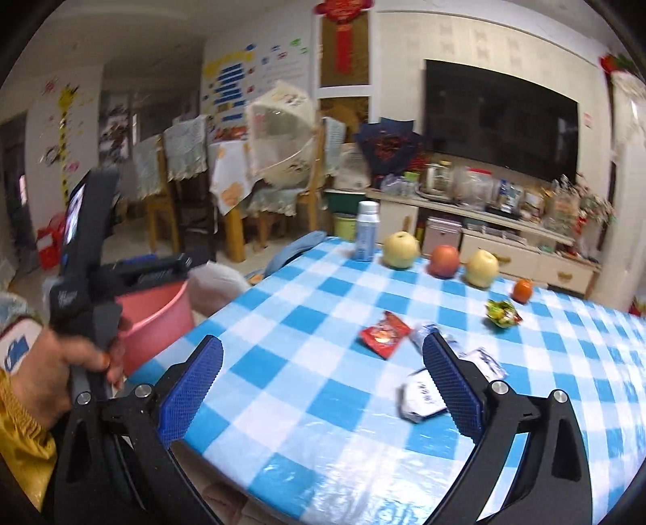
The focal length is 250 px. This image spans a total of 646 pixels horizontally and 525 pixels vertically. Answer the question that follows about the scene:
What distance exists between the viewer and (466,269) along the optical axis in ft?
1.601

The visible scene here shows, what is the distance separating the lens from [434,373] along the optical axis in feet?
0.311

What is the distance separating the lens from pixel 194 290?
510 mm

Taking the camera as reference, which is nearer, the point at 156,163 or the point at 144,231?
the point at 156,163

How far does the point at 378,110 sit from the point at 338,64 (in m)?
0.525

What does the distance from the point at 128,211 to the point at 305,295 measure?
356.1 centimetres

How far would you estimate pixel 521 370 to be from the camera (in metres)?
0.256

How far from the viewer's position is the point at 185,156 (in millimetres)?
1186

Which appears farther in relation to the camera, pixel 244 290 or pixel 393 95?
pixel 393 95

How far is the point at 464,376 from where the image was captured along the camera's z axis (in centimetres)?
7.3

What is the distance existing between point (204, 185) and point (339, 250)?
3.668ft

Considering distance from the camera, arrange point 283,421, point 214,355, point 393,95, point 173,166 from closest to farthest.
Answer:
point 214,355
point 283,421
point 173,166
point 393,95

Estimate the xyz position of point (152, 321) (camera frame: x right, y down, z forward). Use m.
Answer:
(-0.235, 0.074, 0.274)

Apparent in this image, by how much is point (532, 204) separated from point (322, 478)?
1.831 meters

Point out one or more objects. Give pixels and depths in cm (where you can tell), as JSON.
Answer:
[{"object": "white packet", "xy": [421, 395], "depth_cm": 22.5}, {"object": "pink bin", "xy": [156, 318], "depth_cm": 28.0}, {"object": "red wrapper", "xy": [383, 330], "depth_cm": 32.8}, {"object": "white-blue bottle", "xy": [366, 236], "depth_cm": 54.3}, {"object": "red apple", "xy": [443, 260], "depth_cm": 49.1}, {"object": "clear plastic pack", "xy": [421, 333]}]

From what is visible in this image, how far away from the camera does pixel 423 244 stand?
57.30 inches

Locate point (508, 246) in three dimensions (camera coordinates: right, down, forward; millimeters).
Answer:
(1113, -127, 1203)

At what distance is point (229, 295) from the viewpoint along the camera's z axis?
0.468m
